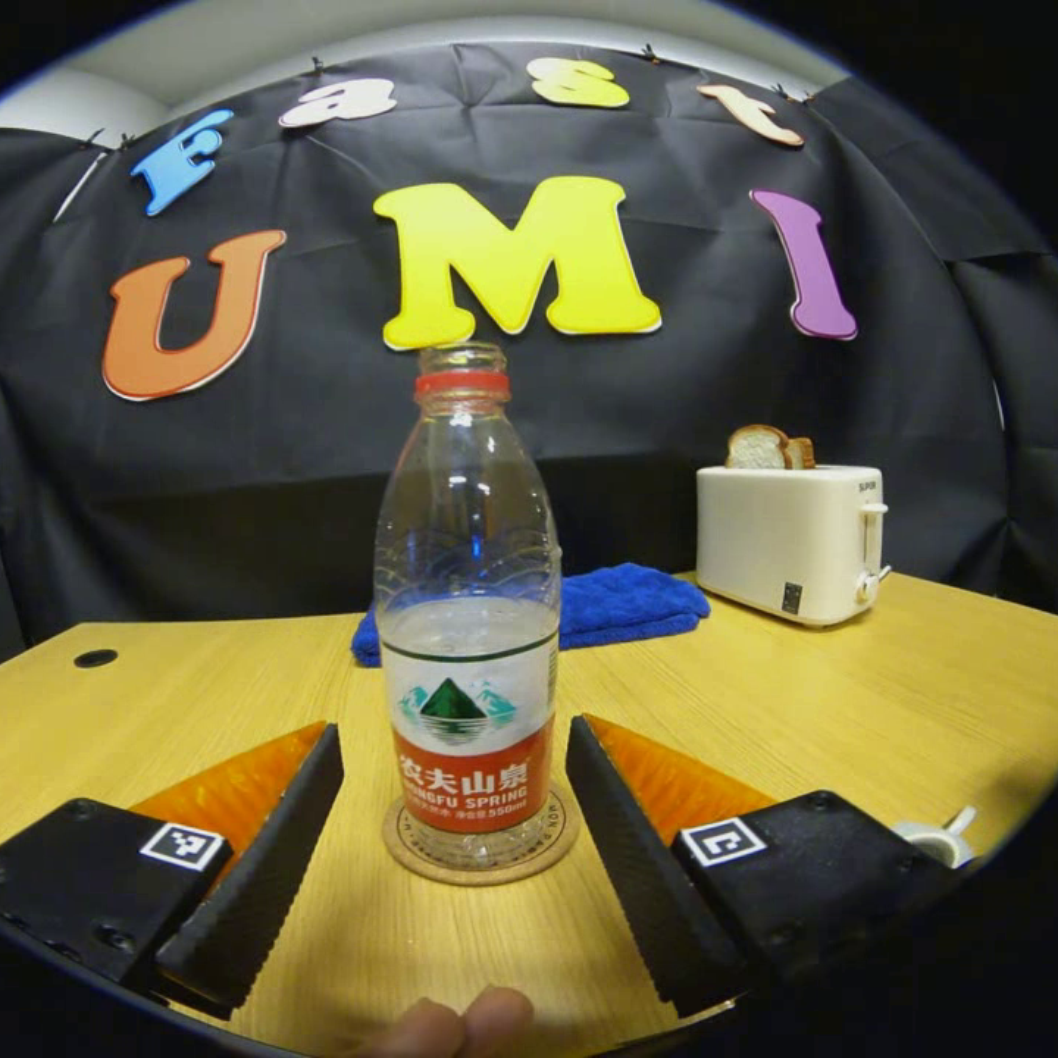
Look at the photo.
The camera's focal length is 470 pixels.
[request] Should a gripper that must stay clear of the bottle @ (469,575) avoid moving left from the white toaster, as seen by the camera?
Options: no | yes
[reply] yes
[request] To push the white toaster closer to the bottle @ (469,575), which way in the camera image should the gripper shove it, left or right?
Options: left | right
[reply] left
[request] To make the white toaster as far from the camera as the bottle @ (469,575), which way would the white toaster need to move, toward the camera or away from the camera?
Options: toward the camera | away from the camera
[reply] toward the camera
